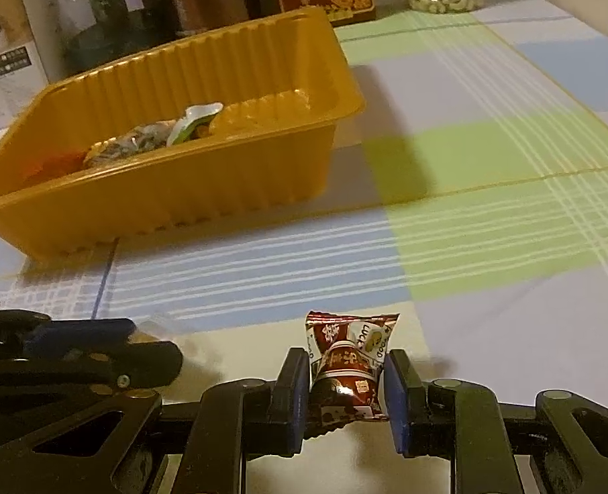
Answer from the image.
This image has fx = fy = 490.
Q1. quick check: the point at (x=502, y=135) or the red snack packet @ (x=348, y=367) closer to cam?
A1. the red snack packet @ (x=348, y=367)

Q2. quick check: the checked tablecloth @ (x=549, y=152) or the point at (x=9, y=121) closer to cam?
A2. the checked tablecloth @ (x=549, y=152)

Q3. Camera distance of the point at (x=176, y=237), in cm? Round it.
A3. 31 centimetres

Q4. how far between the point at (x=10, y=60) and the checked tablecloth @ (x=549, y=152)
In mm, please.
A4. 556 millimetres

